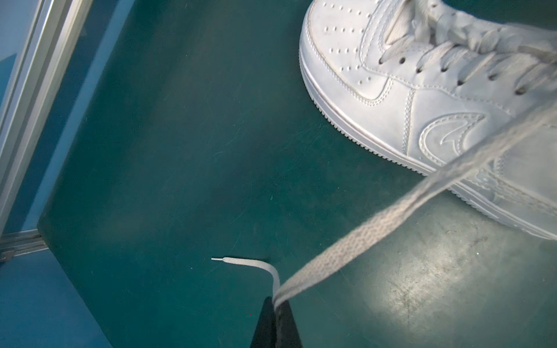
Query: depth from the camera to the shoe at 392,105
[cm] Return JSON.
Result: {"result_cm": 14.9}
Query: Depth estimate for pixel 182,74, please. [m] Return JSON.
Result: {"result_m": 0.268}
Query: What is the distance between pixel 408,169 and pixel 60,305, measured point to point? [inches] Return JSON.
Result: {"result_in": 24.1}
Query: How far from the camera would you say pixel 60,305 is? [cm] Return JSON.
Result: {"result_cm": 37.0}
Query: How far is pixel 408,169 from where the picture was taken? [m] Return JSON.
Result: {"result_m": 0.194}
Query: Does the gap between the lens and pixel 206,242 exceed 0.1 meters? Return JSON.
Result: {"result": true}
